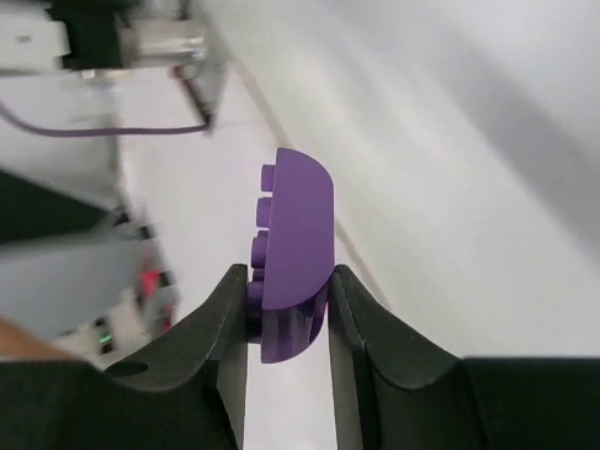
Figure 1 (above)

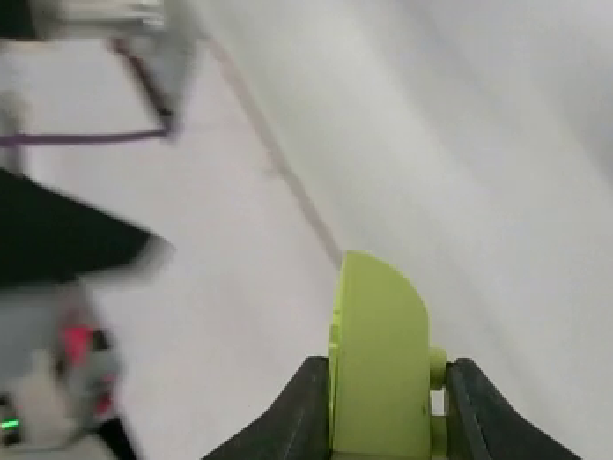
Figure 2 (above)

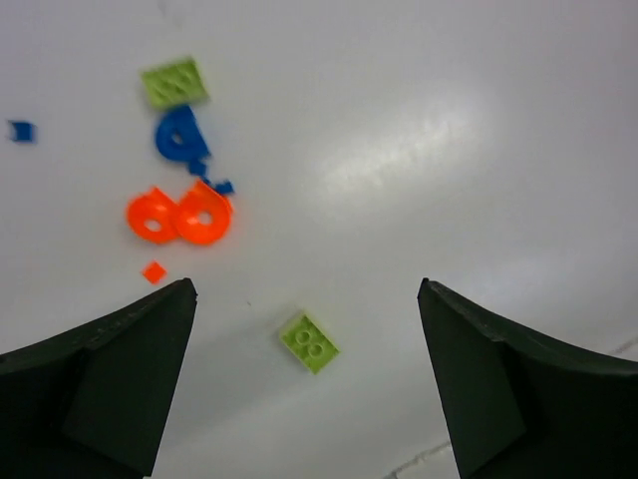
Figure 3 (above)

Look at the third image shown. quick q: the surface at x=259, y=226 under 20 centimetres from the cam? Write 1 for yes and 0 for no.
0

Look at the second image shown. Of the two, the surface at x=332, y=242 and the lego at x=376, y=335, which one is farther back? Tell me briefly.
The farther one is the surface at x=332, y=242.

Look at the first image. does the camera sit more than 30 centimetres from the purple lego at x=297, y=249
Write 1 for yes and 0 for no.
0

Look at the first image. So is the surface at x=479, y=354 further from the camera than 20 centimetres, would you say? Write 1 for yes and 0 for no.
1

